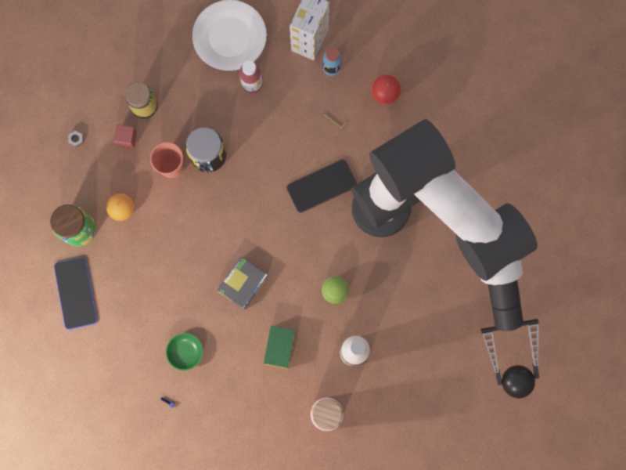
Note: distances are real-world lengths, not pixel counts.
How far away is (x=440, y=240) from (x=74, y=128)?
90.7 cm

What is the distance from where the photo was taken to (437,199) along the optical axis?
67.68 inches

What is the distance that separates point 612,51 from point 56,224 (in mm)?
1372

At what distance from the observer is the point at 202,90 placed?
2327 mm

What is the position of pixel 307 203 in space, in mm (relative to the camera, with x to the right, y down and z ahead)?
(-12, -74, 2273)

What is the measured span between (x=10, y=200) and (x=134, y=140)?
32.3cm

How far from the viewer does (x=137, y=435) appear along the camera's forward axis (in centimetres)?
219.4

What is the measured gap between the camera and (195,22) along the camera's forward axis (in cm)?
233.7

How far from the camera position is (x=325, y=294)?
7.215 feet

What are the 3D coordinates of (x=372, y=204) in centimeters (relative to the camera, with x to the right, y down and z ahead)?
(12.6, -6.6, 206.3)

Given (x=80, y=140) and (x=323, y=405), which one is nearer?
(x=323, y=405)

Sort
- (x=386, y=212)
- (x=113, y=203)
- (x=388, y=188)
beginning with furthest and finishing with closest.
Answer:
(x=113, y=203)
(x=386, y=212)
(x=388, y=188)

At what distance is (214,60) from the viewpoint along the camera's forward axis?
232.6 centimetres

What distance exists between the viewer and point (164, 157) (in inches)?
89.98

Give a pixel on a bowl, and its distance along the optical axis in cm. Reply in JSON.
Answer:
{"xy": [184, 352], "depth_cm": 222.1}

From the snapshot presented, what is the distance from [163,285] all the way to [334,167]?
0.485 metres

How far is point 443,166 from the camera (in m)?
1.681

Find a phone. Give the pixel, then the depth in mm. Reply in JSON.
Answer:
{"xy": [75, 293], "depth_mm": 2238}
